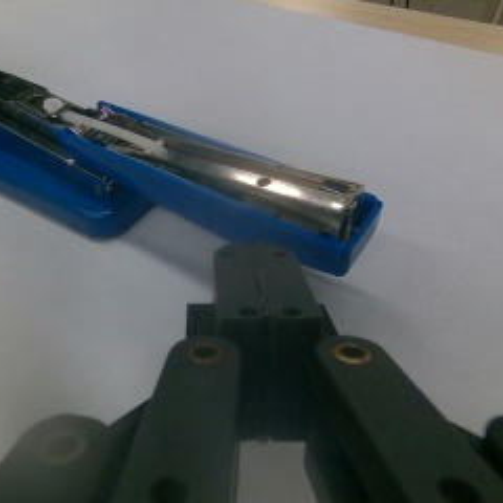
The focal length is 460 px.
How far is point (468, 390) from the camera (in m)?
0.123
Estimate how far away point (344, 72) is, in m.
0.248
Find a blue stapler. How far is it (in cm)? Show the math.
Position in the image: (97, 162)
Edges: (111, 235), (152, 121)
Apparent size = sqrt((152 - 111)**2 + (235 - 121)**2) = 121 px
Actual size ~ 4.4 cm
Depth = focal length * actual size / apparent size = 460 * 4.4 / 121 = 16.7 cm
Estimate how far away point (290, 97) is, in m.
0.233
